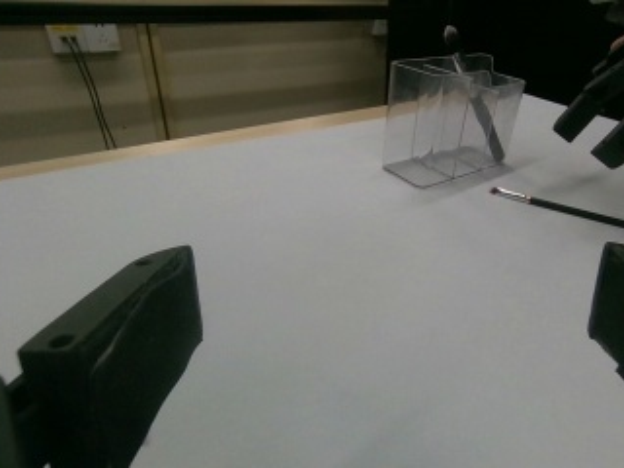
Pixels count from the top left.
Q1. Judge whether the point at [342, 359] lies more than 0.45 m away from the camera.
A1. No

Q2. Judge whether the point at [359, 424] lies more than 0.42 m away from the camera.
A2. No

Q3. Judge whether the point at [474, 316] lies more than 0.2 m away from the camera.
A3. Yes

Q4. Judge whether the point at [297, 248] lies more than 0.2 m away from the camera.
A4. Yes

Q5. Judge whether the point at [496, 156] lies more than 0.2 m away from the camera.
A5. Yes

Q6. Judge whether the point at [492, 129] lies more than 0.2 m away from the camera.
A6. Yes

